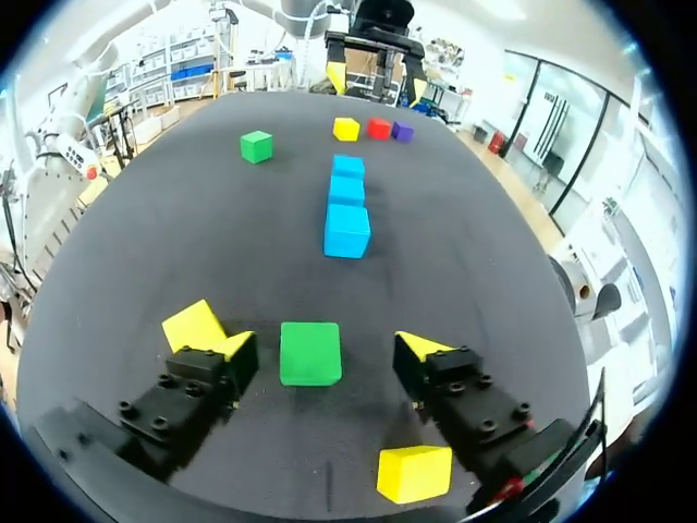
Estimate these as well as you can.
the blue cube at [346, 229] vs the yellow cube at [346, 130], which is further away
the yellow cube
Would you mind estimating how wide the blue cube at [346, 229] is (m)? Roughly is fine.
0.03 meters
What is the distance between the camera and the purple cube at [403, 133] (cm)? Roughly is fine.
37 centimeters
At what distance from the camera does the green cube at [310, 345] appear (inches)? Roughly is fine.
4 inches
